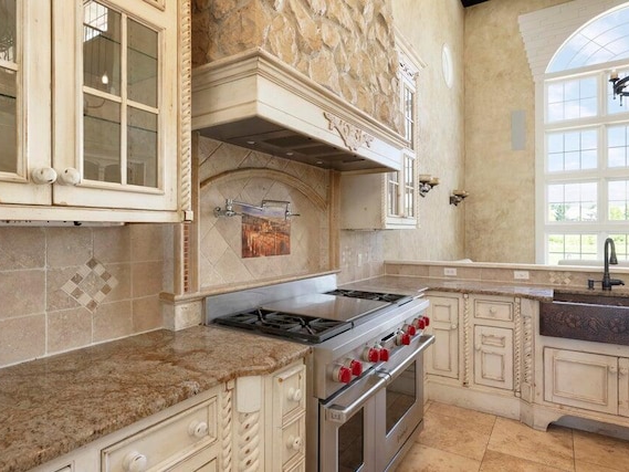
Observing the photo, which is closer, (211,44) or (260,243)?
(211,44)

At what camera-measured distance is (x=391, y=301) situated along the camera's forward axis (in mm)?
2313

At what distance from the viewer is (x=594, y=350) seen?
8.21 feet

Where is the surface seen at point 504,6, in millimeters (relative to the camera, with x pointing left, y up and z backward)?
(-3017, 3645, -5965)

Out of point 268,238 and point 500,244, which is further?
point 500,244

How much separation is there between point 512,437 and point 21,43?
129 inches

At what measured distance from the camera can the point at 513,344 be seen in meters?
2.80

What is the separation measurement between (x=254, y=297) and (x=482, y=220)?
5.17m

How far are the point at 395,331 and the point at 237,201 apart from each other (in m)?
1.10

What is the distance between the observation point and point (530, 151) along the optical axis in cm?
585

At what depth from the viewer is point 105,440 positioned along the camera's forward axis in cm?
92

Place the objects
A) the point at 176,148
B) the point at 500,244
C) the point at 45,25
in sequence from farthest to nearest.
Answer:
the point at 500,244
the point at 176,148
the point at 45,25

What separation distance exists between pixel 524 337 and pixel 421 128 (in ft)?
8.60

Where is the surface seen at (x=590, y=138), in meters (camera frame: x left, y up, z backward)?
(-4.22, 1.48, -5.71)

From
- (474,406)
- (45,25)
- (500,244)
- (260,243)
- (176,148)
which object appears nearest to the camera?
(45,25)

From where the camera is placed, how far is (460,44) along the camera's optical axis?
6.11 meters

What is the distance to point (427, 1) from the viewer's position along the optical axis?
466cm

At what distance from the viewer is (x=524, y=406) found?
2.79 metres

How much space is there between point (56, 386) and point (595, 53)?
745 centimetres

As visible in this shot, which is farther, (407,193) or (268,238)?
(407,193)

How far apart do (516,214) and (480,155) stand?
1.12 meters

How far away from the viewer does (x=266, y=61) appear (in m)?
1.39

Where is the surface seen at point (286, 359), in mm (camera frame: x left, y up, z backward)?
(95, -431, -1328)
